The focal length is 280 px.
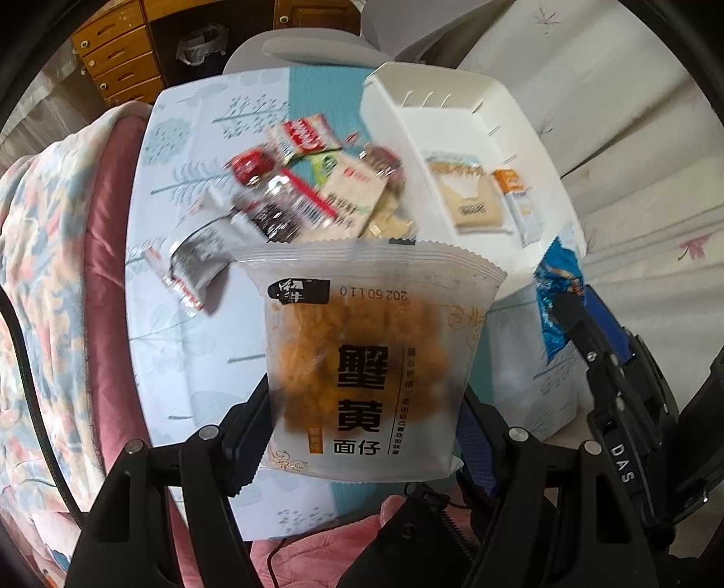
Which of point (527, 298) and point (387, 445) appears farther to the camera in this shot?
point (527, 298)

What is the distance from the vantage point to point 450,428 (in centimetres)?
10.0

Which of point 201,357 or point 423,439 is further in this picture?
point 201,357

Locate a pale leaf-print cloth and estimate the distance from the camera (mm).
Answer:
[169,343], 249 mm

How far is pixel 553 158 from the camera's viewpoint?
35.7cm

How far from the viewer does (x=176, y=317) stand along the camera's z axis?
0.25 m

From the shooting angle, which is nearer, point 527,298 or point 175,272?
point 175,272

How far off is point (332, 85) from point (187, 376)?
0.44m

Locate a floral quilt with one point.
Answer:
[40,271]

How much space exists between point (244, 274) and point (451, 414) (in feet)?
0.82

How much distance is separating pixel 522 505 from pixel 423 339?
0.06 metres

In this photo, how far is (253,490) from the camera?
25.3cm

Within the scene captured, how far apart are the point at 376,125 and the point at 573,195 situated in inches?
13.53

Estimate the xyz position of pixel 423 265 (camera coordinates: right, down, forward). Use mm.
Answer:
(21, -14, 92)

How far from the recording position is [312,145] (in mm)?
288

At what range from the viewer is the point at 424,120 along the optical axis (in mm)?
350

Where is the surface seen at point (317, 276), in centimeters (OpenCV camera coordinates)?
(-1.4, -1.0, 9.2)

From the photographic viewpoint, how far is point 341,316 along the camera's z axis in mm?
93

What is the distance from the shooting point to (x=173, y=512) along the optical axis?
0.22 meters
